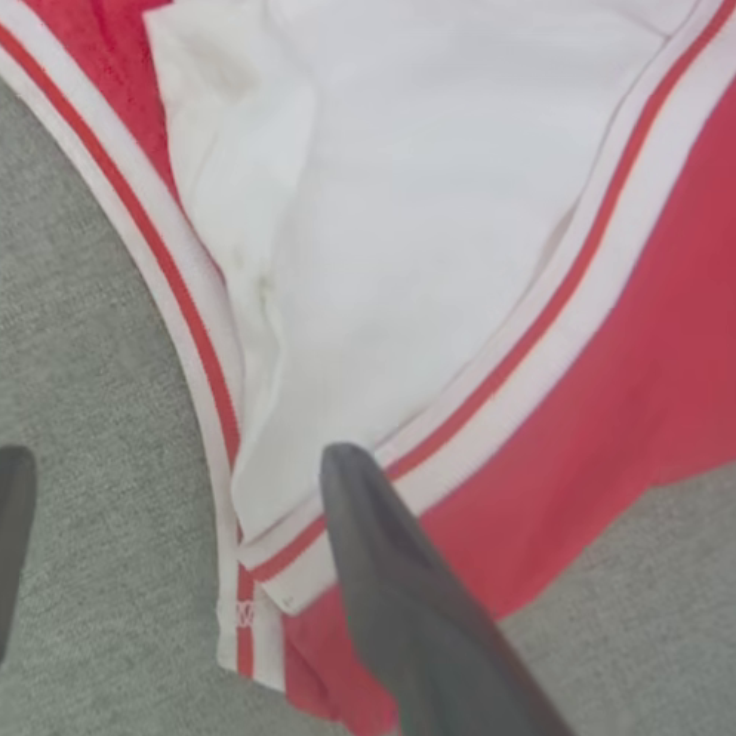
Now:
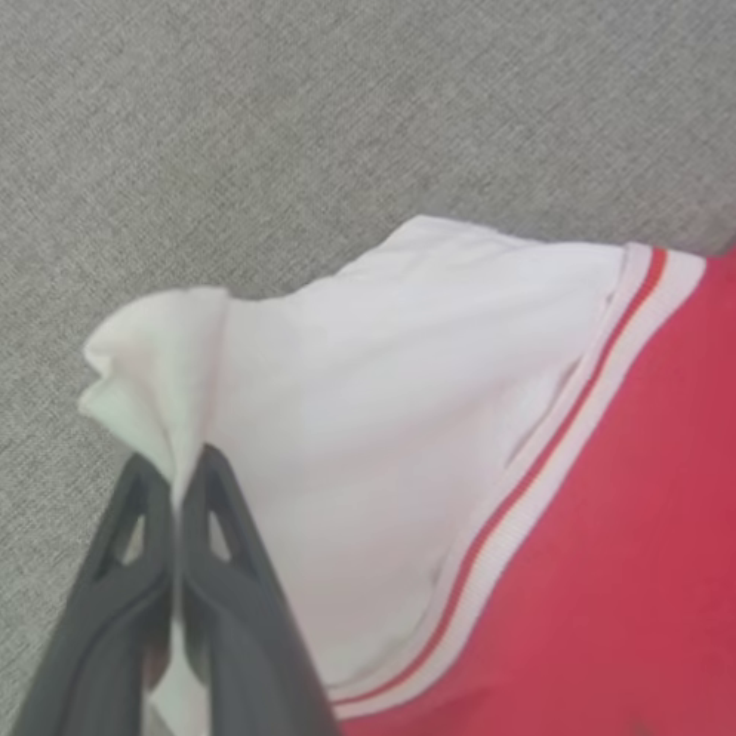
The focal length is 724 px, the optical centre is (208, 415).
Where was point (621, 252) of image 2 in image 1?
out of view
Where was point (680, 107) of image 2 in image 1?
out of view
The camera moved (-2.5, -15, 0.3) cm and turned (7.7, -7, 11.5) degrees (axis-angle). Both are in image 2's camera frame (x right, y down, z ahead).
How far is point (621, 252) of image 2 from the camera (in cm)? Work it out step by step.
Same point in image 1: out of view, so can't triangulate
Depth by eye ~ 18.1 cm
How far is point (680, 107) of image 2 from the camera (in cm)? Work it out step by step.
Same point in image 1: out of view, so can't triangulate
Depth by eye ~ 19.1 cm
